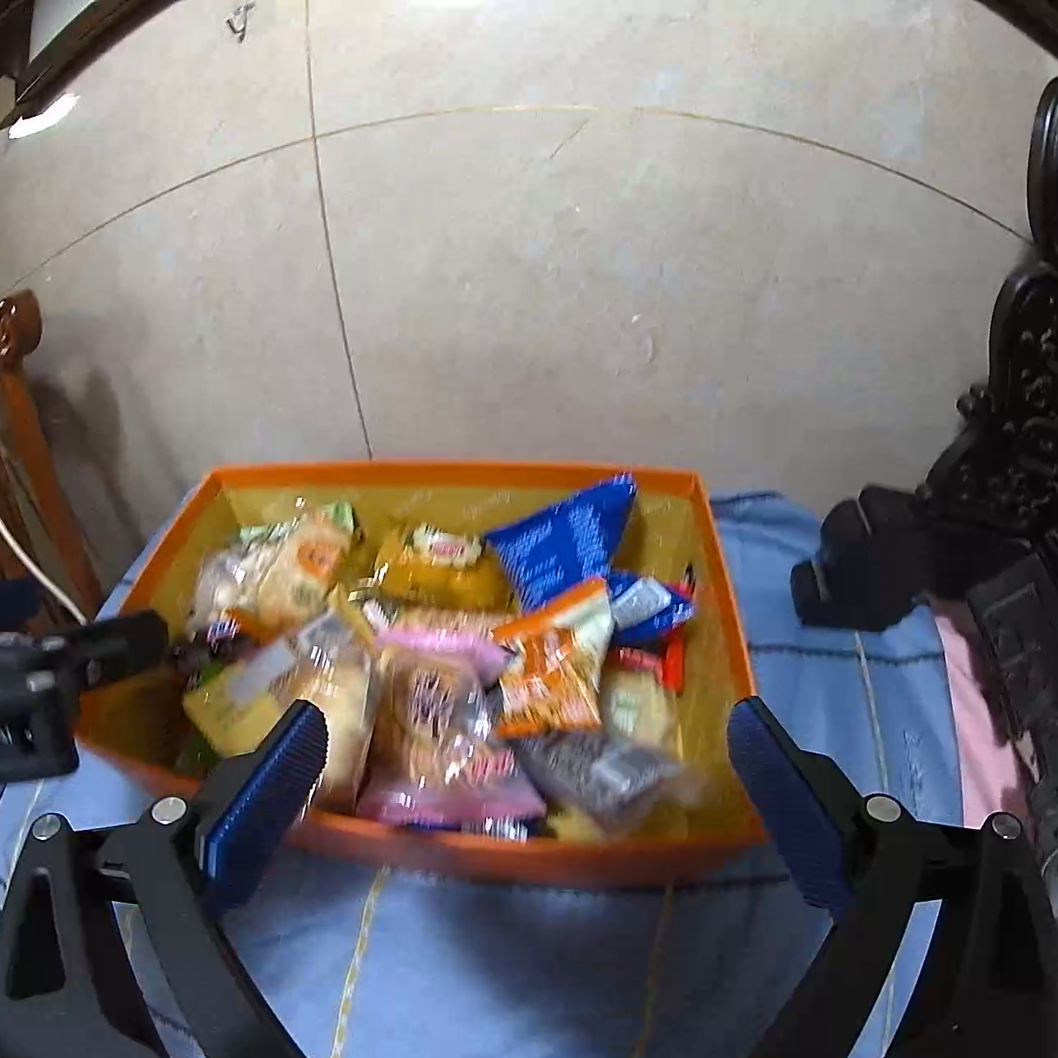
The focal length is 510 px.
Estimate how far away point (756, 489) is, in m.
0.38
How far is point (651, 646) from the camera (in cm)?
28.3
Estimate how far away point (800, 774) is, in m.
0.08
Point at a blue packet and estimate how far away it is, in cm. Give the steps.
Position in the image: (565, 544)
Edges: (506, 572), (627, 519)
Apparent size = √((627 - 506)² + (572 - 519)²) = 132 px
Actual size ≈ 7.3 cm
Depth = focal length · actual size / apparent size = 510 · 7.3 / 132 = 28.2 cm
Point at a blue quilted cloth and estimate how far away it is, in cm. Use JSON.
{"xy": [382, 967], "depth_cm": 19.5}
